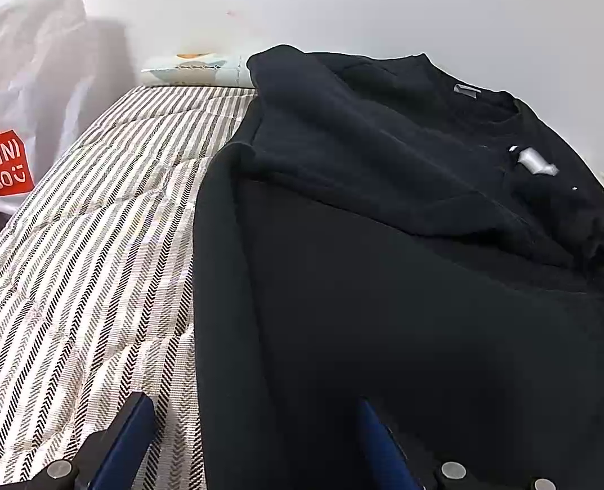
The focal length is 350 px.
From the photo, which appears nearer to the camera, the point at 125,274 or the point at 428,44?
the point at 125,274

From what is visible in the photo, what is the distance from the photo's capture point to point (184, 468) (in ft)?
0.296

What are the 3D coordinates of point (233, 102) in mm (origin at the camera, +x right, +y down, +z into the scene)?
(-66, -152, 338)

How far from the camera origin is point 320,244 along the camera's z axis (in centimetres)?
17.1

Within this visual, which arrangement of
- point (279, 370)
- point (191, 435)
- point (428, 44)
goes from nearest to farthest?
point (191, 435), point (279, 370), point (428, 44)

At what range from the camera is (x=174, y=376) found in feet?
0.377

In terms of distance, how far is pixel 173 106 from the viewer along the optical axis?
31.8cm

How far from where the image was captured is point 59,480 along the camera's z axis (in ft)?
0.165

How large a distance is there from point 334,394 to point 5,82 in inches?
16.79

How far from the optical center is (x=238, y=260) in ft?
0.453

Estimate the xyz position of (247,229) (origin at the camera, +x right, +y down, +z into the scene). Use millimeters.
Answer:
(-27, -8, 171)

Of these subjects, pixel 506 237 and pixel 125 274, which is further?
pixel 506 237

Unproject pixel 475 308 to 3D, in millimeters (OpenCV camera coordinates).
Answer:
(89, 28, 158)

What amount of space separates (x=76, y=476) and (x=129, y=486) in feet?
0.066

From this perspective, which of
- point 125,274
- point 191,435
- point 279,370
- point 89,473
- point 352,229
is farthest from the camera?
point 352,229

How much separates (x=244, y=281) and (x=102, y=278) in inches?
2.82

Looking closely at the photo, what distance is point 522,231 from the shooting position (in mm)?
200

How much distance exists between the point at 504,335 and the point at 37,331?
0.722ft

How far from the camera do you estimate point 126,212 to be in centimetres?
18.2

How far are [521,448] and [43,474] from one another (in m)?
0.172

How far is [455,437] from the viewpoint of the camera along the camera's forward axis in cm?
11.0

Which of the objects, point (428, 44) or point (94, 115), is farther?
point (428, 44)

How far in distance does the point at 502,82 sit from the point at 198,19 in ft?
1.400
